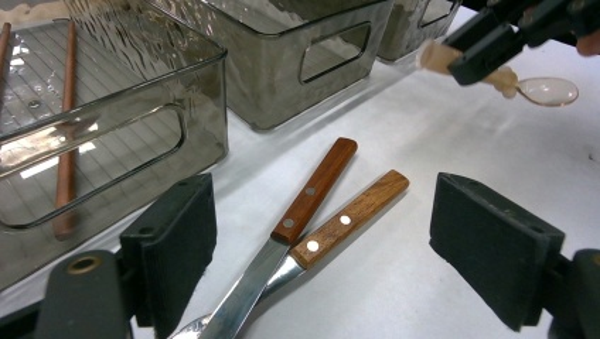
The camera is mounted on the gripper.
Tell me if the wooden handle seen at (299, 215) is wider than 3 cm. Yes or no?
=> No
